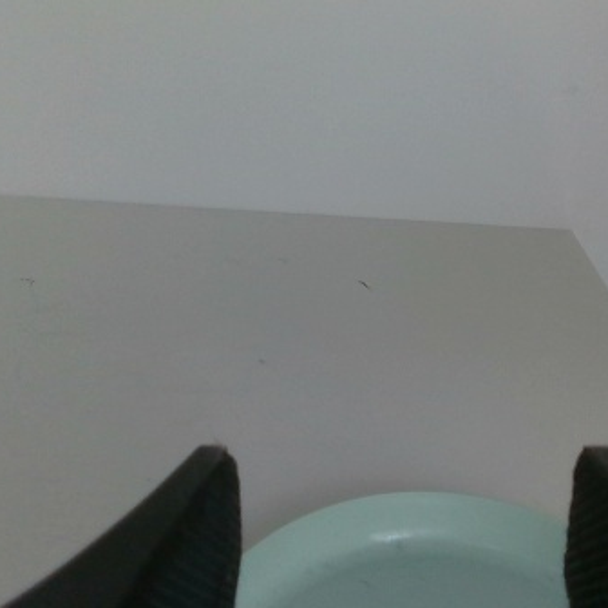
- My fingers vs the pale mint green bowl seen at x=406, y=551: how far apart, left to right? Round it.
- 0.01 m to the right
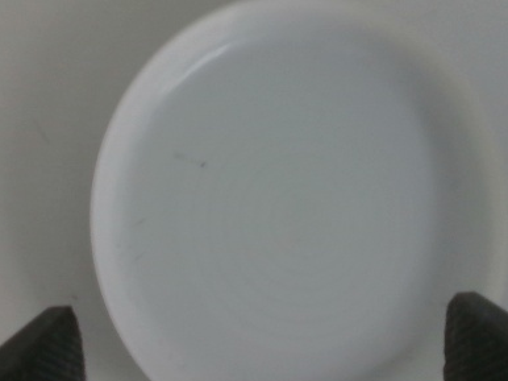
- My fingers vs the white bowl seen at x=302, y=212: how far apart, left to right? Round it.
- 0.02 m to the right
